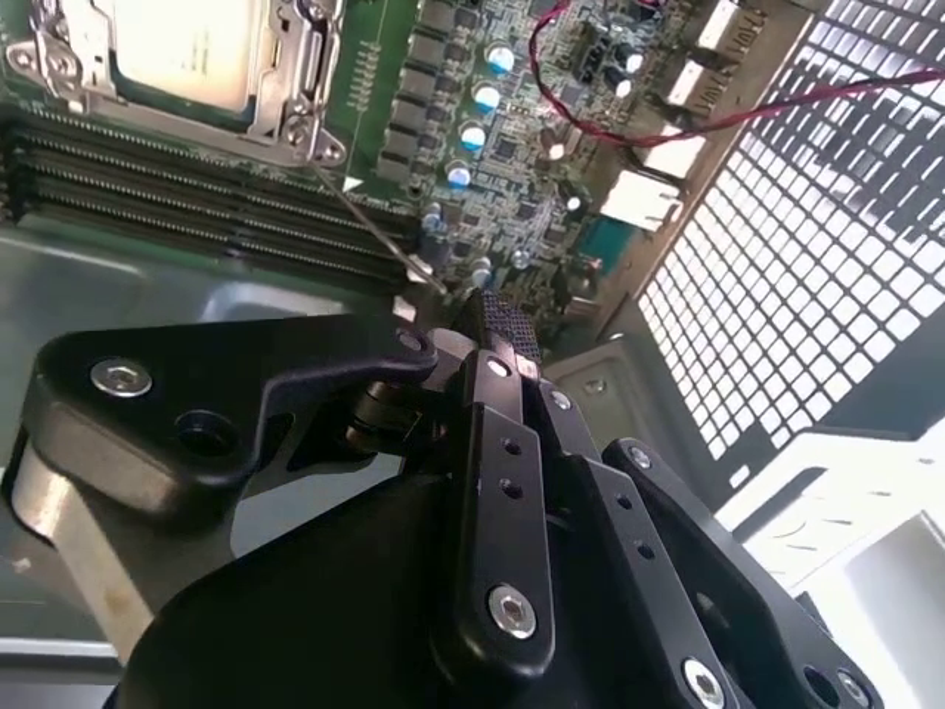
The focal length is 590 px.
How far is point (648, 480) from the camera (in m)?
0.110
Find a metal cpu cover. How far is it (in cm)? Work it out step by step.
Location: (257, 59)
Edges: (37, 83), (330, 83)
Span in the image = 330 − 37 = 293 px
Real span ≈ 9.2 cm
Depth = focal length × real span ÷ span in the image = 590 × 9.2 ÷ 293 = 18.5 cm
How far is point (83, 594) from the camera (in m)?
0.066
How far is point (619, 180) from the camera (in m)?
0.191
